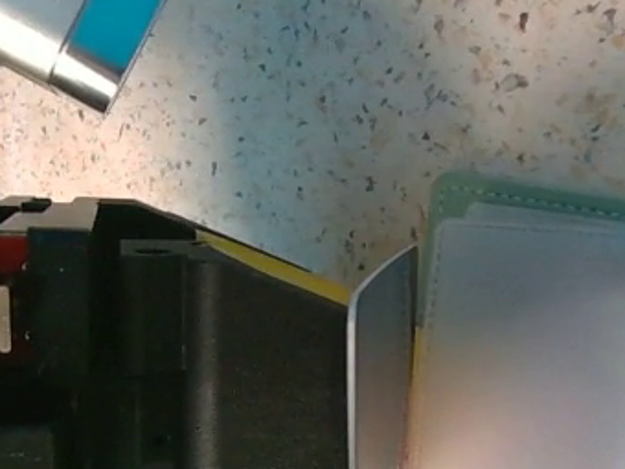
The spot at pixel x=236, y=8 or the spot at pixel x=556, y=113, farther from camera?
The spot at pixel x=236, y=8.
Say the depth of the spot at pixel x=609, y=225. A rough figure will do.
Roughly 0.14 m.
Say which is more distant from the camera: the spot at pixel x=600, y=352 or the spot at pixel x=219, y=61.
The spot at pixel x=219, y=61.
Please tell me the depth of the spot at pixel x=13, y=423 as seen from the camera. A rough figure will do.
Roughly 0.10 m.
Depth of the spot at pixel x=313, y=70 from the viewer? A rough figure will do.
Roughly 0.19 m.
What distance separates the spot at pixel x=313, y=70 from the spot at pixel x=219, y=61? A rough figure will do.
Roughly 0.04 m.
